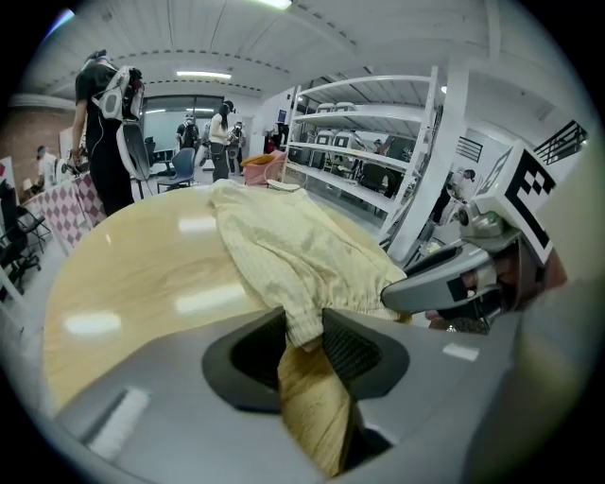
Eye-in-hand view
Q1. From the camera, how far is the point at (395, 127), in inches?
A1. 45.1 inches

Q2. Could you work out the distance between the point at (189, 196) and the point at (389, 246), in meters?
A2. 1.998 meters

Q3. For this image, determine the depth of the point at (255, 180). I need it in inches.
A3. 90.4 inches

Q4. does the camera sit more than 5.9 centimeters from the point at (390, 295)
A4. yes

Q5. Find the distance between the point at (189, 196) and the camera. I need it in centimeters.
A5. 31.0 centimeters

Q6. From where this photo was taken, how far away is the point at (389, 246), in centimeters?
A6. 166.9 centimeters

